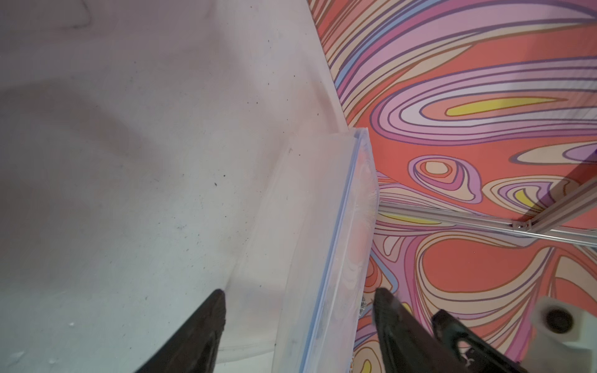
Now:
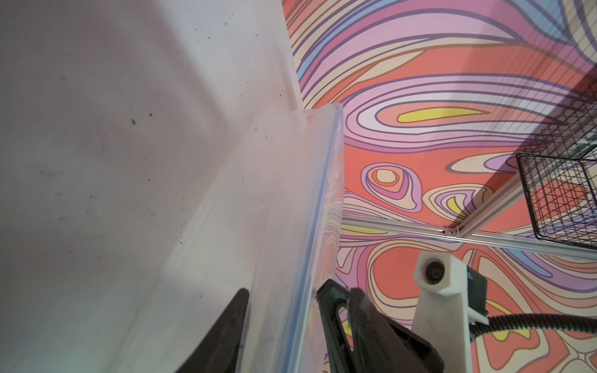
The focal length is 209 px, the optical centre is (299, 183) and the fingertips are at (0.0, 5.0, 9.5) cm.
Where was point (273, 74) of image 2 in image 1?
[310, 99]
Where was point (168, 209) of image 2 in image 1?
[237, 232]
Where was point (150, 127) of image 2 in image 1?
[225, 183]
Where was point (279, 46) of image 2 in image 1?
[315, 71]
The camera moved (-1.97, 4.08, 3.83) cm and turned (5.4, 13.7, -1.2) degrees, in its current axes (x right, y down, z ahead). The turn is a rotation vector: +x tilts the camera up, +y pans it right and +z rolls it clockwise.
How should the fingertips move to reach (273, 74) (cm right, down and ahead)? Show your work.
Match in image 1: (310, 99)
Lens distortion: small
Corrected for the turn = (310, 99) rotated by (-5.4, -13.7, 1.2) degrees = (262, 120)
Parallax in y = 120 - 74 = 46 px
Pixels from centre = 120 - 183 = -63 px
Depth = (focal length × move down - pixels from centre × move ahead) / parallax = (209 × 4.08 - (-63) × 3.83) / 46 = (852.72 - (-241.29)) / 46 = 1094.01 / 46 = 23.8 cm
Right of the camera ≈ -2.9 cm
Down from the camera ≈ -11.7 cm
From the fingertips = (right, down, depth) - fingertips = (-2.9, -11.7, 23.8) - (0.0, 5.0, 9.5) = (-2.9, -16.7, 14.3) cm
Between the fingers? no
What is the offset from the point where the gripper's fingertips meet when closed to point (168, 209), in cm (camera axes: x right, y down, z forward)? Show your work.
Match in image 1: (237, 232)
Lens distortion: small
Corrected for the turn = (237, 232) rotated by (-5.4, -13.7, 1.2) degrees = (173, 258)
Parallax in y = 258 - 209 = 49 px
Pixels from centre = 258 - 183 = 75 px
Depth = (focal length × move down - pixels from centre × move ahead) / parallax = (209 × 4.08 - 75 × 3.83) / 49 = (852.72 - 287.25) / 49 = 565.47 / 49 = 11.5 cm
Right of the camera = (x - centre x) × depth / focal length = (168 - 299) × 11.5 / 209 = -7.2 cm
Down from the camera = (y - centre y) × depth / focal length = (209 - 183) × 11.5 / 209 = 1.4 cm
From the fingertips = (right, down, depth) - fingertips = (-7.2, 1.4, 11.5) - (0.0, 5.0, 9.5) = (-7.2, -3.6, 2.0) cm
Between the fingers? no
